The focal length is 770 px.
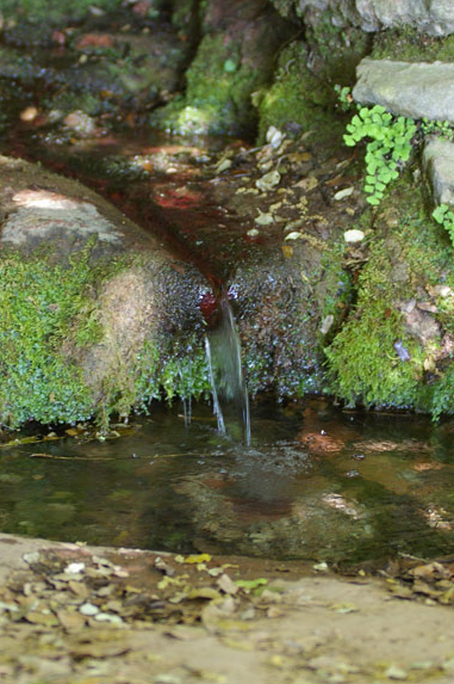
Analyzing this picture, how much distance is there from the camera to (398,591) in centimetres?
336

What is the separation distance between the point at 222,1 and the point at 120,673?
25.4 feet

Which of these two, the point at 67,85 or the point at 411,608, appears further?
the point at 67,85

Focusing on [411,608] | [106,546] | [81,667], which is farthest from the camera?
[106,546]

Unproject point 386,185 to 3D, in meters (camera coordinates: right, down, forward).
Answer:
(1.20, -1.18, 5.81)

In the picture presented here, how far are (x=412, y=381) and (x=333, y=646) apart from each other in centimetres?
291

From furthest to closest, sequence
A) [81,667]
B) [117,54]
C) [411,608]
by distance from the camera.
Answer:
1. [117,54]
2. [411,608]
3. [81,667]

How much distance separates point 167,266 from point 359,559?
8.15 feet

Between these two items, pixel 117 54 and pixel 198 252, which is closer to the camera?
pixel 198 252

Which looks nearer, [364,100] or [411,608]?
[411,608]

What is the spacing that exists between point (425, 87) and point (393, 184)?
71 centimetres

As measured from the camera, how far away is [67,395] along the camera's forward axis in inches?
204

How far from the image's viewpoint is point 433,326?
535cm

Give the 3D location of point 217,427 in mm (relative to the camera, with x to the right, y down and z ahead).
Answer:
(-66, 595, 5321)

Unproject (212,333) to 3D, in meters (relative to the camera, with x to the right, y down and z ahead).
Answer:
(-0.10, -0.06, 5.49)

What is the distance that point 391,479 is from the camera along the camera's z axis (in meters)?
4.74

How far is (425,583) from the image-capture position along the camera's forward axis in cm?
350

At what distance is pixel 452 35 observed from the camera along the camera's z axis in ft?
19.5

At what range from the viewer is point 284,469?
15.8 feet

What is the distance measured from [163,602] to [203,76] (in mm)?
6367

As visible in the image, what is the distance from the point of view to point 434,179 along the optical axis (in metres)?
5.35

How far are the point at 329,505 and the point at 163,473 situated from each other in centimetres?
104

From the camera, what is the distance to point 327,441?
5.14 meters
